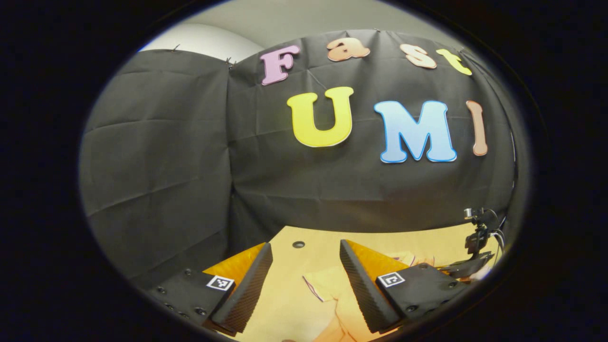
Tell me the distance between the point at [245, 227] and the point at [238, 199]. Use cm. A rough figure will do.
26 cm
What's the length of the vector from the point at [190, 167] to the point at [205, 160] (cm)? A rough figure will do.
13 cm
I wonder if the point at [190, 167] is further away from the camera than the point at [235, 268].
yes
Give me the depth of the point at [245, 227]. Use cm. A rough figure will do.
104 cm
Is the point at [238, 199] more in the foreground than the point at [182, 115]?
no
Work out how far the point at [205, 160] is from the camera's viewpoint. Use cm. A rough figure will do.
83 cm
